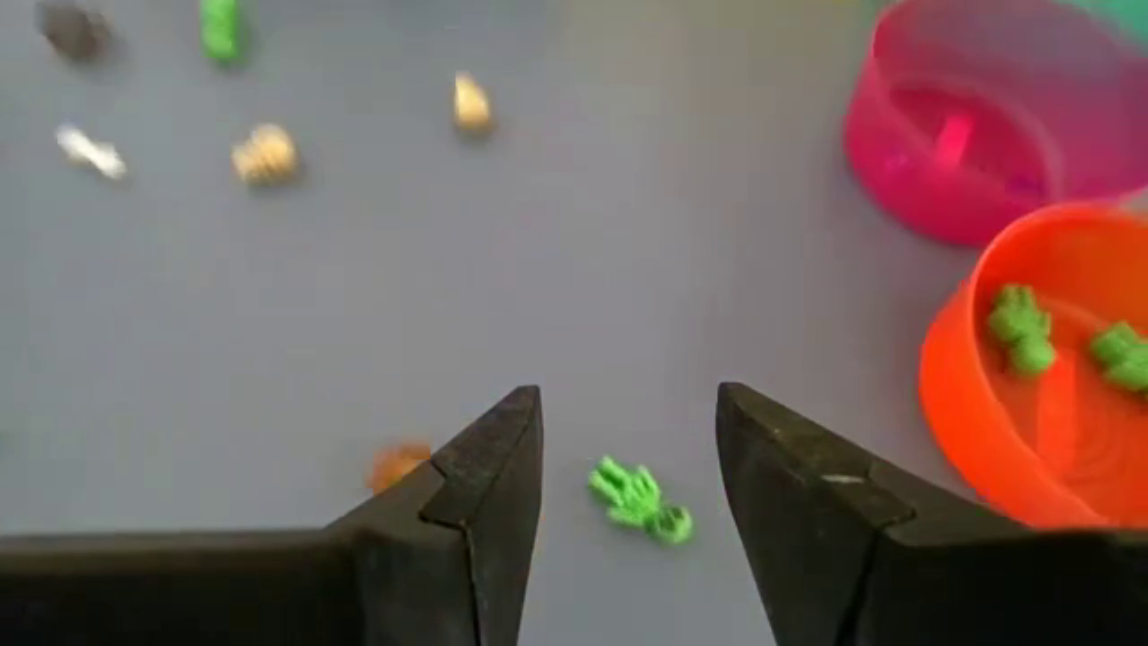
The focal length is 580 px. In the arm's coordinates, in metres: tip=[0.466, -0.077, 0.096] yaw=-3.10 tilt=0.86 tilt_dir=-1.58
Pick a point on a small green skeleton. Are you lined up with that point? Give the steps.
Small green skeleton: pixel (628, 487)
Going straight down, the gripper lands at: (589, 511)
Error right in the picture ≈ 0.012 m
Error up in the picture ≈ 0.005 m
Picture right, in the arm's axes = (cos(yaw), sin(yaw)) = (cos(-3.10), sin(-3.10)) = (-0.999, -0.042)
Picture up, in the arm's axes = (-sin(yaw), cos(yaw)) = (0.042, -0.999)
Move = error right × picture right + error up × picture up = 0.012 × (-0.999, -0.042) + 0.005 × (0.042, -0.999) = (-0.012, -0.005) m
Target = tip + move = (0.466, -0.077) + (-0.012, -0.005) = (0.454, -0.082) m
Distance to move = √((-0.012)² + (-0.005)²) = 0.013 m
Lined up (within 0.02 m)? 0.013 < 0.02, so yes
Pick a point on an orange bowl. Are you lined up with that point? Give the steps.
Orange bowl: pixel (1043, 438)
Going straight down, the gripper lands at: (589, 511)
Error right in the picture ≈ 0.163 m
Error up in the picture ≈ 0.025 m
Picture right, in the arm's axes = (cos(yaw), sin(yaw)) = (cos(-3.10), sin(-3.10)) = (-0.999, -0.042)
Picture up, in the arm's axes = (-sin(yaw), cos(yaw)) = (0.042, -0.999)
Move = error right × picture right + error up × picture up = 0.163 × (-0.999, -0.042) + 0.025 × (0.042, -0.999) = (-0.162, -0.032) m
Target = tip + move = (0.466, -0.077) + (-0.162, -0.032) = (0.304, -0.109) m
Distance to move = √((-0.162)² + (-0.032)²) = 0.165 m
Lined up (within 0.02 m)? 0.165 ≥ 0.02, so no
